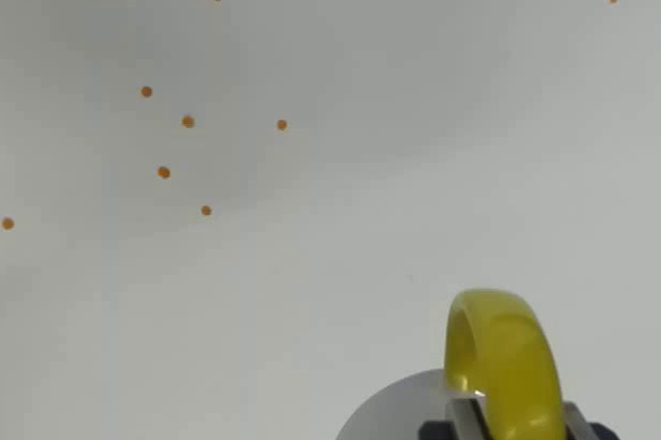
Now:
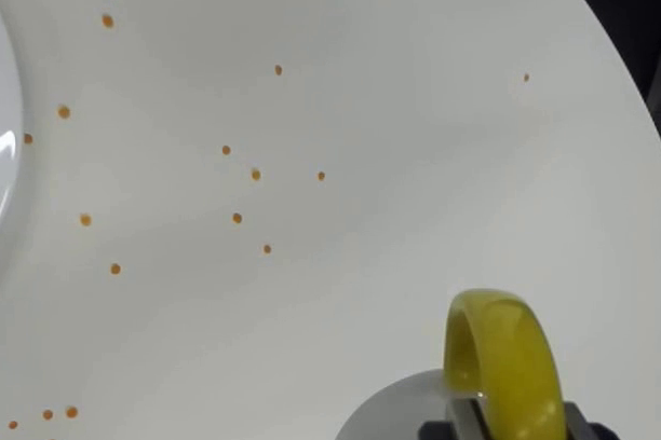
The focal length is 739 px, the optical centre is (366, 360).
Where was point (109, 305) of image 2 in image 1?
[2, 263]
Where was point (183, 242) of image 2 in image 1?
[92, 196]
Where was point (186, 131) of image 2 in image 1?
[92, 68]
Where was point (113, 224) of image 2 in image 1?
[1, 174]
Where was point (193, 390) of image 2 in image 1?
[109, 366]
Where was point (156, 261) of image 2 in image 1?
[57, 217]
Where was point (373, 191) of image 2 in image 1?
[359, 145]
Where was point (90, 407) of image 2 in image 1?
out of view
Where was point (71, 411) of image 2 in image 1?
out of view
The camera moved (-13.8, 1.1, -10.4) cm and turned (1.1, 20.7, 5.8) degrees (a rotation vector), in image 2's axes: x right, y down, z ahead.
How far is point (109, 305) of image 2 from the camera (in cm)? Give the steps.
Match in image 1: (2, 263)
Lens distortion: small
With the camera's turn undone = (2, 263) rotated by (-1.1, -20.7, -5.8) degrees = (-434, 315)
Shift in x = -434 - 109 = -543 px
Pixels from centre = -434 - 366 = -800 px
Depth = (focal length · move right - pixels from centre · move ahead) / shift = (739 · (-13.8) - (-800) · (-10.4)) / (-543) = (-10198.2 - 8320) / (-543) = -18518.2 / (-543) = 34.1 cm
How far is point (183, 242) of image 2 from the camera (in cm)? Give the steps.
Match in image 1: (92, 196)
Lens distortion: small
With the camera's turn undone = (92, 196) rotated by (-1.1, -20.7, -5.8) degrees = (-295, 224)
Shift in x = -295 - 183 = -478 px
Pixels from centre = -295 - 366 = -661 px
Depth = (focal length · move right - pixels from centre · move ahead) / shift = (739 · (-13.8) - (-661) · (-10.4)) / (-478) = (-10198.2 - 6874.4) / (-478) = -17072.6 / (-478) = 35.7 cm
